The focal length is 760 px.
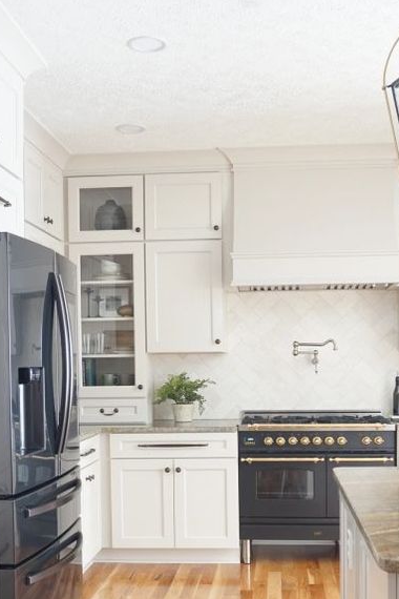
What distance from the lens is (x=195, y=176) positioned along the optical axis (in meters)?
4.95

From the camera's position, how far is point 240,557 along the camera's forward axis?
179 inches

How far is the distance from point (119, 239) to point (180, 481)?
5.23 ft

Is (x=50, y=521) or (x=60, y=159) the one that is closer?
(x=50, y=521)

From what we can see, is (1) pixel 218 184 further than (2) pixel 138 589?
Yes

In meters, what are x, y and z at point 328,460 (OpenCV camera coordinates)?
(0.78, 0.97, 4.48)

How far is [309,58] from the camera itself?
353 centimetres

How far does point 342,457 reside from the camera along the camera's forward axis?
4.46 metres

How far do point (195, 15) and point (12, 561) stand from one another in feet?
7.03

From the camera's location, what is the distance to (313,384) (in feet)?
16.7

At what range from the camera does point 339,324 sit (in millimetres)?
5106

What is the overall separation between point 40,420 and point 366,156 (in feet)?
9.65

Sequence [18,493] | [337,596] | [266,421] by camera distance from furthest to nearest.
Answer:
[266,421] > [337,596] > [18,493]

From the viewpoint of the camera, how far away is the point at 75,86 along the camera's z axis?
384 cm

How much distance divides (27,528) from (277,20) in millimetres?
2158

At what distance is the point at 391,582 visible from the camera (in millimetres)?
1439

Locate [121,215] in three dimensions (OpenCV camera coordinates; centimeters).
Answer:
(-50, -52, 498)

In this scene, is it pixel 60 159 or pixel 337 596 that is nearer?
pixel 337 596

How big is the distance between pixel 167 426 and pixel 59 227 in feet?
4.63

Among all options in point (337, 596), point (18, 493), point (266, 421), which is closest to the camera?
point (18, 493)

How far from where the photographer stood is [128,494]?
4515 mm

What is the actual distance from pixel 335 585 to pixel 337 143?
8.59 feet

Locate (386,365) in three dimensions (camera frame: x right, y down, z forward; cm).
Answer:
(126, 44, 504)
